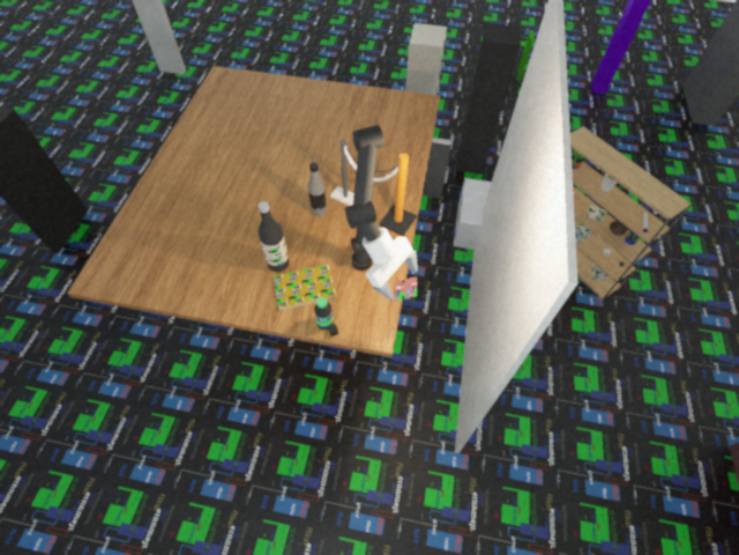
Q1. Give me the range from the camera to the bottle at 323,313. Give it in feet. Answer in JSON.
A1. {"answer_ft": 4.7}

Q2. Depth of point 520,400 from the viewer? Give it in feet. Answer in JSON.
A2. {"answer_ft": 7.8}

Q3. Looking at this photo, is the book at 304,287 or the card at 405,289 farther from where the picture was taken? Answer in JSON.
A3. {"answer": "book"}

